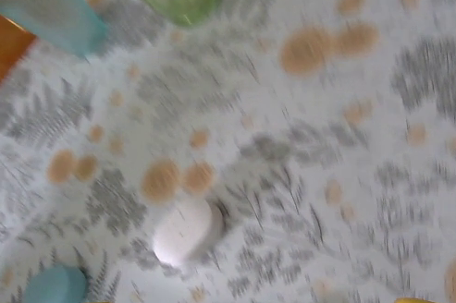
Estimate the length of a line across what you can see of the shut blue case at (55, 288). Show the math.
Real size ≈ 6.3 cm
Edge pixels: (22, 300), (86, 279)
Size in the image = √((86 − 22)² + (300 − 279)²) = 67 px
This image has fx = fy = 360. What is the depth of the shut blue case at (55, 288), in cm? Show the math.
Distance = focal length × real size / size in the image = 360 × 6.3 / 67 = 33.9 cm
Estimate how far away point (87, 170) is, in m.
0.383
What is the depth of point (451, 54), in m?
0.254
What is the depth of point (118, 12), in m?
0.447
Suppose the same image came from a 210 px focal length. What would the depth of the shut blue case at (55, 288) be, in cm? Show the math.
Distance = focal length × real size / size in the image = 210 × 6.3 / 67 = 19.7 cm
